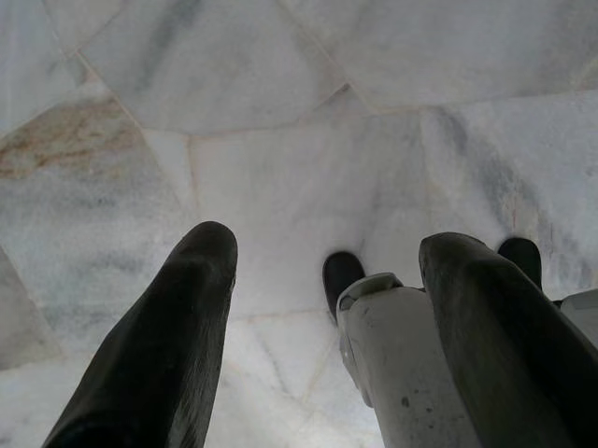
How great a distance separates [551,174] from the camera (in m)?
0.613

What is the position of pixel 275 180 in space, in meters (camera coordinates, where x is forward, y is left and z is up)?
(0.625, 0.044, 0.072)

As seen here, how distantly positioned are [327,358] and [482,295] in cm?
60.2

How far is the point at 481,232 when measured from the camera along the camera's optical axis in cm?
62.1

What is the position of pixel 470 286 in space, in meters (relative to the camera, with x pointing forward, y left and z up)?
(0.075, -0.034, -0.012)

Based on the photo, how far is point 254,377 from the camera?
25.33 inches

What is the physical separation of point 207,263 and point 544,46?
0.730 m

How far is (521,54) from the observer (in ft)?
1.989

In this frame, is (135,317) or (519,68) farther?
(519,68)

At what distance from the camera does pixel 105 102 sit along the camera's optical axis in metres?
0.629

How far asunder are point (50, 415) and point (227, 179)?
521 mm

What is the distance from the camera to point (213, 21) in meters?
0.614

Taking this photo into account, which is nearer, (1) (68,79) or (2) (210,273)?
(2) (210,273)

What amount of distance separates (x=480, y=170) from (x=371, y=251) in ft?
0.729

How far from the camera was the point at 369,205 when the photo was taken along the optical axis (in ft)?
2.045

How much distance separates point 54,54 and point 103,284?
1.289 feet

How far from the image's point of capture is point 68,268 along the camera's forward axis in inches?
25.53

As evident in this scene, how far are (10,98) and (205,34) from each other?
34.8 centimetres

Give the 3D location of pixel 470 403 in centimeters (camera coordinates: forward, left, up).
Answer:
(7.7, -3.4, -3.7)

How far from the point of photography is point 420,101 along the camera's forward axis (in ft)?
2.014
